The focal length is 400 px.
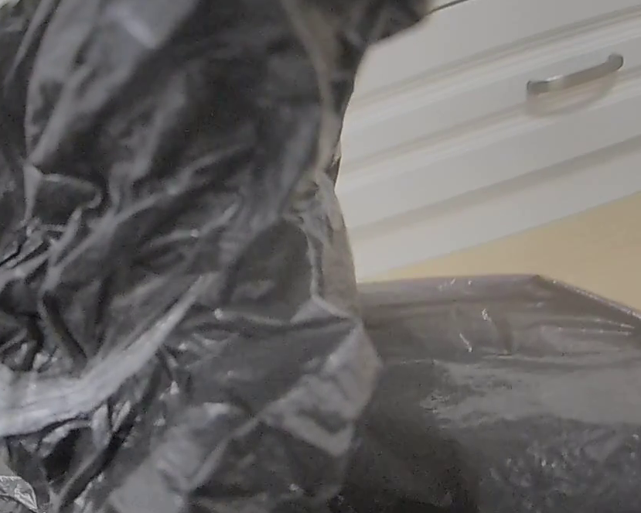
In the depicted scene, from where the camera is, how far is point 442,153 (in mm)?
402

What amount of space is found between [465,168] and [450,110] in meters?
0.064

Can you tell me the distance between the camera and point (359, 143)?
392 millimetres

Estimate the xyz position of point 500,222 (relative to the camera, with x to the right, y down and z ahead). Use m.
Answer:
(0.205, -0.036, 0.460)

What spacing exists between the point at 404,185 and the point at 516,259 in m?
0.154

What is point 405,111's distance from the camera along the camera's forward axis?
0.375 metres

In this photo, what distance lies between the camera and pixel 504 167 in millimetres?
413

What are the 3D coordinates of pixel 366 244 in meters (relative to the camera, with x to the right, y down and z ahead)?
(0.053, -0.013, 0.468)

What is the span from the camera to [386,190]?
423mm

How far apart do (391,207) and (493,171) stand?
11.2 centimetres

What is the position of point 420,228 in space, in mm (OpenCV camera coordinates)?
(111, -30, 458)

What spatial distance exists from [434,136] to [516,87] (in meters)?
0.092

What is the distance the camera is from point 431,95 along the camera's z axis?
0.366 m

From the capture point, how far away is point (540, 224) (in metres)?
0.467

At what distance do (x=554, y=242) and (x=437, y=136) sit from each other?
18.7 cm

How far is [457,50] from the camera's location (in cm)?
34.3

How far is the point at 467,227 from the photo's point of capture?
46.2 centimetres
